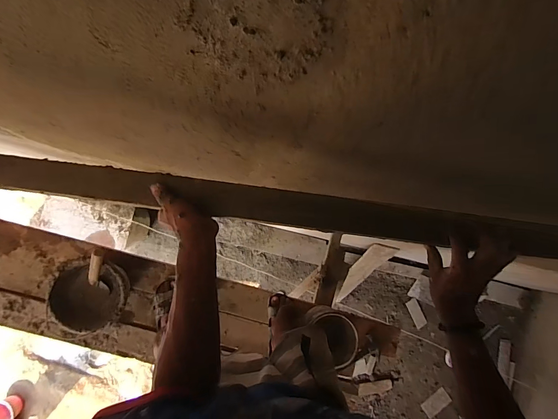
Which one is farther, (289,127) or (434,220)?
(434,220)

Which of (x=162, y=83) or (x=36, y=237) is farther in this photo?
(x=36, y=237)

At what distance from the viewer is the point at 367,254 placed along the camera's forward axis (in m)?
2.253

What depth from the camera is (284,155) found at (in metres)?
0.593

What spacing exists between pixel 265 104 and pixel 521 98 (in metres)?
0.393

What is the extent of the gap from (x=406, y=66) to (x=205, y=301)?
1.242ft

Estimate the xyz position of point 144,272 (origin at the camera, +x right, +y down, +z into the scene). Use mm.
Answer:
(-522, 247, 1284)

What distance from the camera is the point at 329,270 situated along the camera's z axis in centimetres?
136.5

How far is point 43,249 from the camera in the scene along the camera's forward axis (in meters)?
1.250

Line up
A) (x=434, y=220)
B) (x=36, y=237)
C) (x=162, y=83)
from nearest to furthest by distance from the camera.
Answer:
(x=162, y=83) → (x=434, y=220) → (x=36, y=237)

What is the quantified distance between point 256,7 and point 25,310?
4.750 feet

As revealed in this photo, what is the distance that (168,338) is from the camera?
0.432 metres

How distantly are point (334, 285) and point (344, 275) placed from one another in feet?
0.215

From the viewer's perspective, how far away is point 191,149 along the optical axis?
72.0 cm

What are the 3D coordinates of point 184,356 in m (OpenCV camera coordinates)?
(-0.119, 0.187, 0.415)

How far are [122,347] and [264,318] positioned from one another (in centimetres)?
54.0

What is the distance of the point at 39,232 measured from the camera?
4.123 ft

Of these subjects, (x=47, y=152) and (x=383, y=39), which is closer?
(x=383, y=39)

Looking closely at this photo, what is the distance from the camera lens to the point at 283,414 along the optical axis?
14.03 inches

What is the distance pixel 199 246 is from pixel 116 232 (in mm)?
2217

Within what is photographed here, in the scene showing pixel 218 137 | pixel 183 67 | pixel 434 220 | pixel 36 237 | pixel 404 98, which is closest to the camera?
pixel 404 98

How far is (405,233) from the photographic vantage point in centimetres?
52.7

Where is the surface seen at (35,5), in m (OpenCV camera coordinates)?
(-0.225, -0.188, 0.308)
